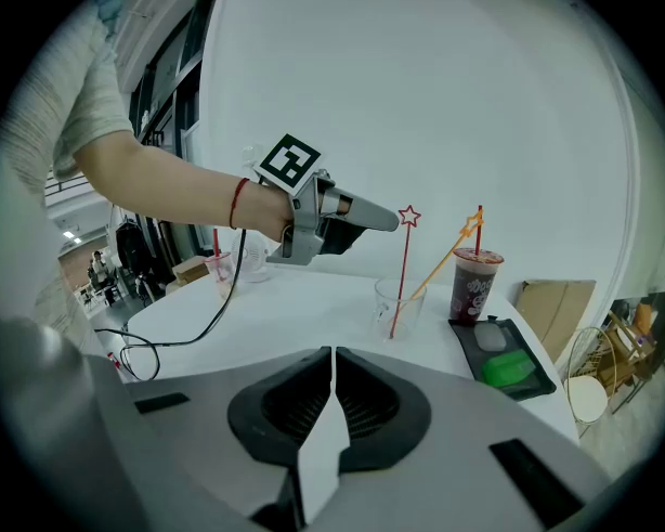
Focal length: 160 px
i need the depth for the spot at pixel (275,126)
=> approx. 52.4 cm
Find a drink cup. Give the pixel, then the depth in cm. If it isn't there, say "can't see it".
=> (474,284), 22.9 cm
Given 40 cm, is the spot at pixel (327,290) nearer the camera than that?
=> no
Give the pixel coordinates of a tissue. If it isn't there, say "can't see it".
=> can't see it
